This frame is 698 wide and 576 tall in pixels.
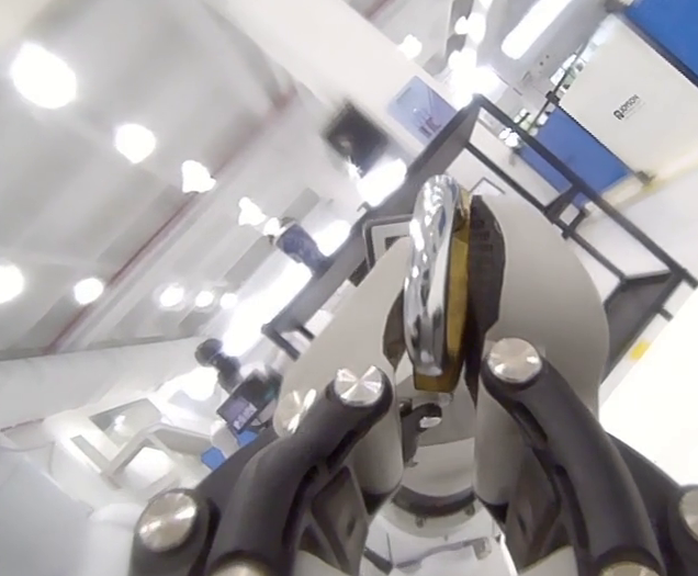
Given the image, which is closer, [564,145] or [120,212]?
[564,145]

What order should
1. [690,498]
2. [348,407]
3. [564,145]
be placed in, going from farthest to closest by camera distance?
1. [564,145]
2. [348,407]
3. [690,498]

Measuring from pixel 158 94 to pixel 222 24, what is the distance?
26.59 inches

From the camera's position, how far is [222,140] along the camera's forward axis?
4.832 metres

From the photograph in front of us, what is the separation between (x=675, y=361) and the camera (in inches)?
19.90

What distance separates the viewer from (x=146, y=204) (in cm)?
478.7

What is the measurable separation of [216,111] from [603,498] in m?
4.801

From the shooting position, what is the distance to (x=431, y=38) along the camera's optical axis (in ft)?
16.913

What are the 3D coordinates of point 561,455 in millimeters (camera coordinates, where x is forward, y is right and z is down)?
(77, 32, 25)

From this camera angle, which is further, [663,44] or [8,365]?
[8,365]

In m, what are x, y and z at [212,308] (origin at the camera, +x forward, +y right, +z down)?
(6.415, -1.505, 0.211)

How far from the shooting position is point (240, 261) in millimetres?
6260

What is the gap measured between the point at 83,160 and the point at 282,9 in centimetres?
192.0

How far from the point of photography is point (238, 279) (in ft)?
20.726

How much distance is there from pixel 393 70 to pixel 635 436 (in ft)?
8.893

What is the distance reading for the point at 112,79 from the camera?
140.99 inches

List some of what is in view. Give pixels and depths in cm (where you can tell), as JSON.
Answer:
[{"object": "lock", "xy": [440, 351], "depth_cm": 11.0}, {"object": "mirror-bright chromed shackle", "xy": [427, 239]}]

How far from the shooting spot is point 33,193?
12.701 feet
